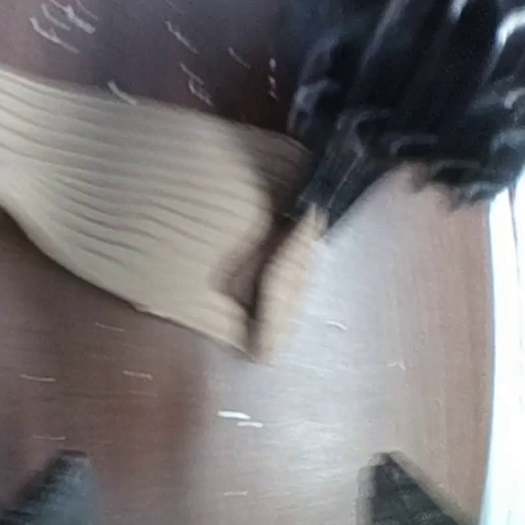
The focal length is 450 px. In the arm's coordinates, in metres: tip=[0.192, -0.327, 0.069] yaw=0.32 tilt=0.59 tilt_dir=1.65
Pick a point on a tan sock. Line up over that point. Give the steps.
Tan sock: at (152, 200)
Where the gripper would land: (201, 417)
Error right in the picture ≈ -0.018 m
Error up in the picture ≈ 0.078 m
Picture right, in the arm's axes = (cos(yaw), sin(yaw)) = (cos(0.32), sin(0.32)) = (0.949, 0.315)
Picture up, in the arm's axes = (-sin(yaw), cos(yaw)) = (-0.315, 0.949)
Move = error right × picture right + error up × picture up = -0.018 × (0.949, 0.315) + 0.078 × (-0.315, 0.949) = (-0.042, 0.068) m
Goal = tip + move = (0.192, -0.327) + (-0.042, 0.068) = (0.150, -0.259) m
Distance to move = √((-0.042)² + 0.068²) = 0.080 m
Lined up before the move (within 0.02 m)? 0.080 ≥ 0.02, so no
